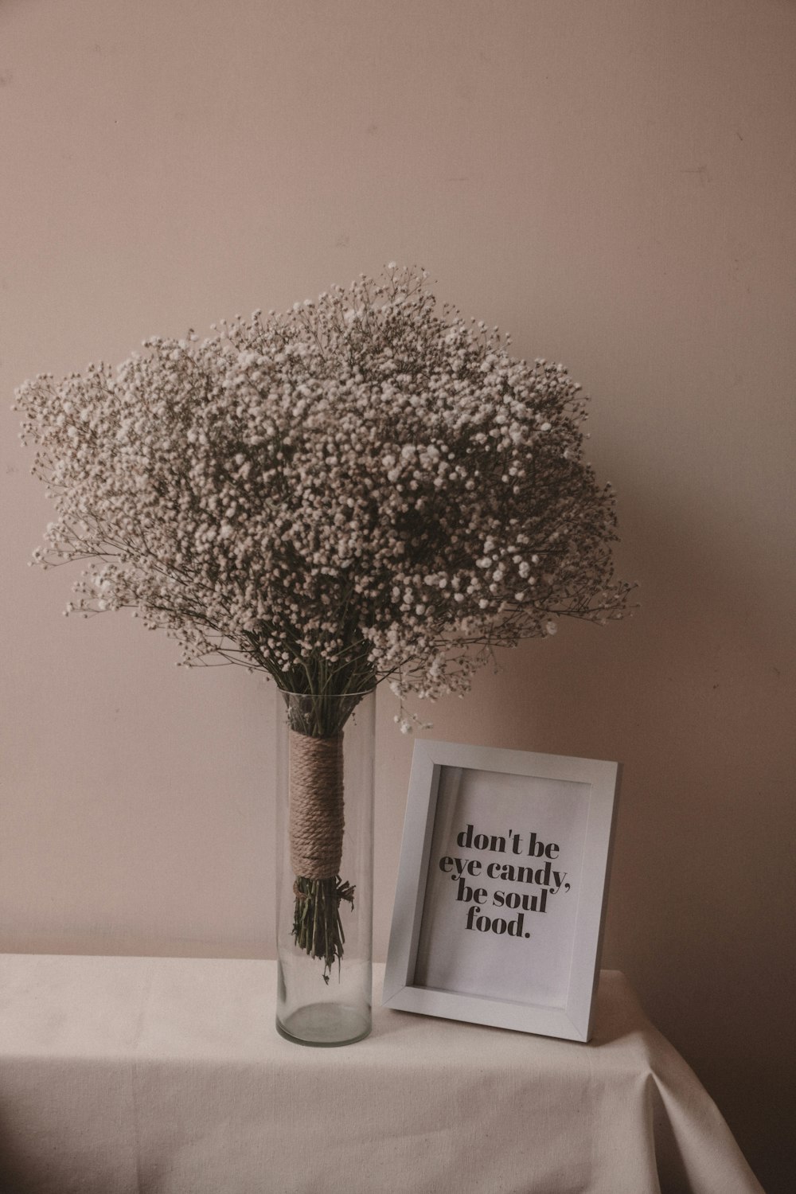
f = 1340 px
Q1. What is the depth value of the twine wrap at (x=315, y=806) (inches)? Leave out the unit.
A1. 44.6

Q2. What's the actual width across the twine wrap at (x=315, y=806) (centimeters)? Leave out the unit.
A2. 4.4

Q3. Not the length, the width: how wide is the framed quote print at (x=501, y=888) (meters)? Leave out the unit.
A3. 0.181

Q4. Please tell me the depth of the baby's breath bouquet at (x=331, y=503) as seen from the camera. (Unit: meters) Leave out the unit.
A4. 1.021

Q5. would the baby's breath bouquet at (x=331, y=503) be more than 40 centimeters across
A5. Yes

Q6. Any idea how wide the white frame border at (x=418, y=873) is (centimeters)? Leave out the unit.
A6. 18.1

